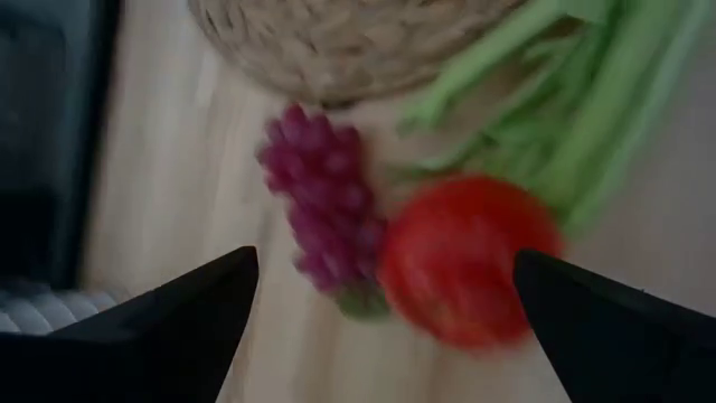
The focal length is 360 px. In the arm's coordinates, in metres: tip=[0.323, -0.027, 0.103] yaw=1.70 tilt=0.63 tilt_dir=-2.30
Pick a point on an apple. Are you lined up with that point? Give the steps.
Apple: at (470, 260)
Where the gripper would land if it went straight down: (427, 263)
Offset right in the image ≈ 0.015 m
Offset up in the image ≈ 0.001 m
Image right, in the arm's axes = (cos(yaw), sin(yaw)) = (cos(1.70), sin(1.70)) = (-0.129, 0.992)
Image up, in the arm's axes = (-sin(yaw), cos(yaw)) = (-0.992, -0.129)
Move = offset right × image right + offset up × image up = 0.015 × (-0.129, 0.992) + 0.001 × (-0.992, -0.129) = (-0.003, 0.015) m
New position = tip + move = (0.323, -0.027) + (-0.003, 0.015) = (0.320, -0.012) m
Length of the move = √((-0.003)² + 0.015²) = 0.015 m
Lined up (within 0.02 m)? 0.015 < 0.02, so yes
